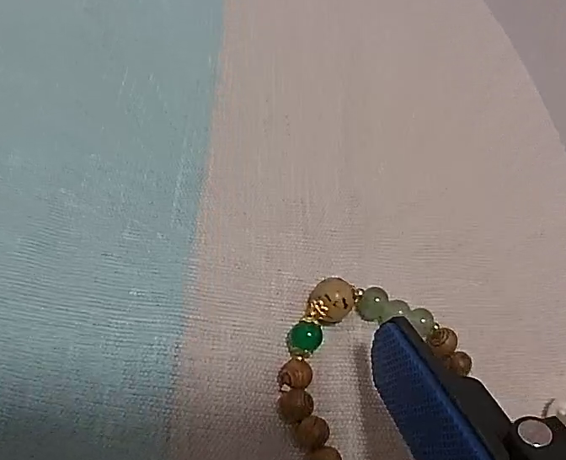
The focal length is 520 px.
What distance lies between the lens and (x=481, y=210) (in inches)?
6.73

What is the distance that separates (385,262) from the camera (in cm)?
15.2

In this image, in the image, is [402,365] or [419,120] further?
[419,120]

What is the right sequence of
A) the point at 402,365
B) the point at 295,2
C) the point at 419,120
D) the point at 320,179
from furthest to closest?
the point at 295,2, the point at 419,120, the point at 320,179, the point at 402,365

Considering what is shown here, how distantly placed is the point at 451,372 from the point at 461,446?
0.062 feet

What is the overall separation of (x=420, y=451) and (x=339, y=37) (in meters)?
0.167

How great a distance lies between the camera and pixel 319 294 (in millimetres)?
134

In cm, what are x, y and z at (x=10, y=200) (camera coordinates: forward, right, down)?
(13.6, -7.9, -0.8)

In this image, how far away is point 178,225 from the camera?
0.144 metres

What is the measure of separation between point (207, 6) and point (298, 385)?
0.520 feet

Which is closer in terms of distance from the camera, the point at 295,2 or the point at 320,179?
the point at 320,179

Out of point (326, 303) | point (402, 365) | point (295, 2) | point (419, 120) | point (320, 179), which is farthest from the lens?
point (295, 2)

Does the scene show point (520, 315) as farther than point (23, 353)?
Yes

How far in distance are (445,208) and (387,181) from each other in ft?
0.072

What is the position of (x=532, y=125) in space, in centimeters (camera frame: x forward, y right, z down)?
(20.4, 11.1, -4.2)

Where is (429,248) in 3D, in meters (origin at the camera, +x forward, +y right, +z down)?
(0.158, 0.046, 0.006)

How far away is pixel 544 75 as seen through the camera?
230 millimetres

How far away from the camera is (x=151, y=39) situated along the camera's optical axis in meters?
0.185

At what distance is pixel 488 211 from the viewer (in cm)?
17.2

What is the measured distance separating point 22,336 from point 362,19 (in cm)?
18.9

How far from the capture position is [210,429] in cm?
11.7

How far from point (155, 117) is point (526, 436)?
141 mm

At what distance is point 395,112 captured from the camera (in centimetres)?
18.8
